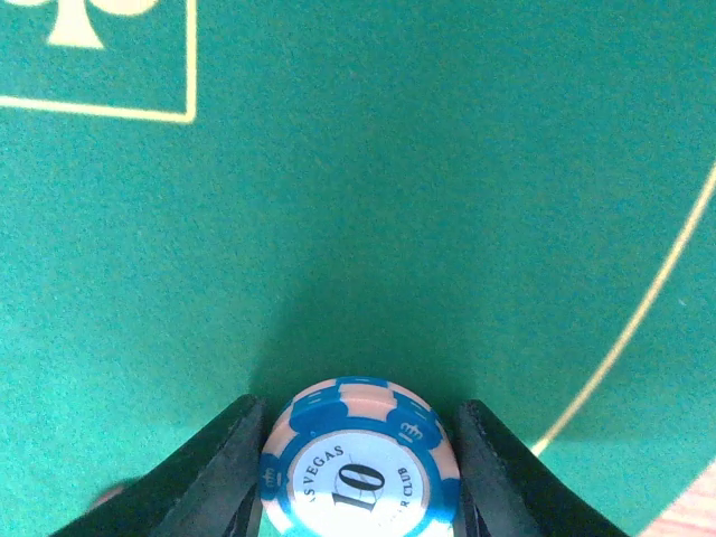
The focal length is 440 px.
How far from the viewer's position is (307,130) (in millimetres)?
80

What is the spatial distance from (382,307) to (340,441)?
0.088 ft

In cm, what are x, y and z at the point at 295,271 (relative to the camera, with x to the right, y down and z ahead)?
(-1.3, 0.1, 8.8)

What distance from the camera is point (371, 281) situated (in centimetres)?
8.8

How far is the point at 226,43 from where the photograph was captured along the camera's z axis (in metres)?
0.076

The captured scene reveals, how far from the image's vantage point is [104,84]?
78 mm

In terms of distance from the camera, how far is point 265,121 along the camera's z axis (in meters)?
0.080

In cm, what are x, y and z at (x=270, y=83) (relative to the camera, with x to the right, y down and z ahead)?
(-1.6, -3.3, 7.8)

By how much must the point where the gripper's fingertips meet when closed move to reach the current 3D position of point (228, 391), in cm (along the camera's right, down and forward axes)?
(-2.9, -0.7, 0.0)

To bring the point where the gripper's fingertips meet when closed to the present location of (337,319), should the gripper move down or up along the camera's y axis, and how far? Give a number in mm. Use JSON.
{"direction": "up", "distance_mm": 23}

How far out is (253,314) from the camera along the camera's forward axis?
91 millimetres

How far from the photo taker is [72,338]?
0.093 meters

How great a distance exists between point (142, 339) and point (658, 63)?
112 mm

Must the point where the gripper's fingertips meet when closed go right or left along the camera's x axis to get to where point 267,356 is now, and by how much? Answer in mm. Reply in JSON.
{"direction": "left", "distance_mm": 20}

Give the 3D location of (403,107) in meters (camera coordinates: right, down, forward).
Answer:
(0.008, -0.029, 0.079)

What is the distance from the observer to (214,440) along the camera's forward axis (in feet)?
0.226

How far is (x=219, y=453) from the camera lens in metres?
0.067

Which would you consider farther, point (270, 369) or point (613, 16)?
point (270, 369)

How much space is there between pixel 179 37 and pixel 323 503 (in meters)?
0.089

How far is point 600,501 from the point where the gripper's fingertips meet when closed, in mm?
61

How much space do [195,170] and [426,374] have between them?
62 millimetres

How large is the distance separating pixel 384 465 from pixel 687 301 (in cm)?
7.0

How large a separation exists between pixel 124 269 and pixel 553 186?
3.37 inches
